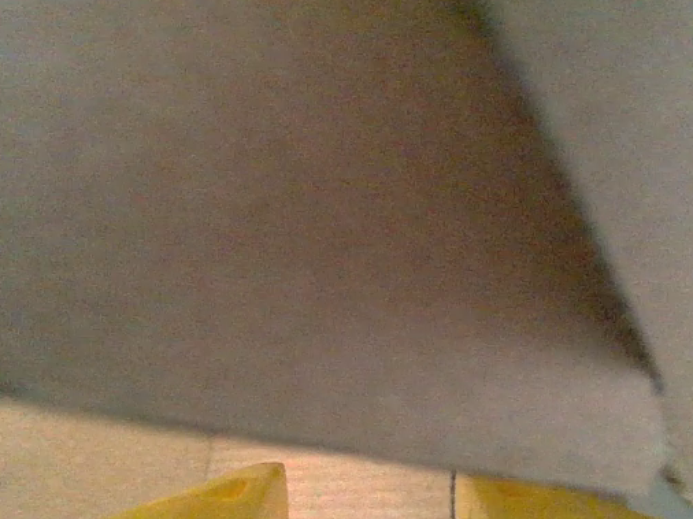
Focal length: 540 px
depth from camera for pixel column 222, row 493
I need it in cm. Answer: approx. 7.8cm
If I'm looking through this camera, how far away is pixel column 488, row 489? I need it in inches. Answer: approx. 3.0in
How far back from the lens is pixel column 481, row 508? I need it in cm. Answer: approx. 7.4cm
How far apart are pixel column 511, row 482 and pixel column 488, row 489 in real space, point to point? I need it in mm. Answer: approx. 4mm
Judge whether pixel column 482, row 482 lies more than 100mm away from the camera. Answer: no
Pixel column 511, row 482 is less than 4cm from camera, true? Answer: no
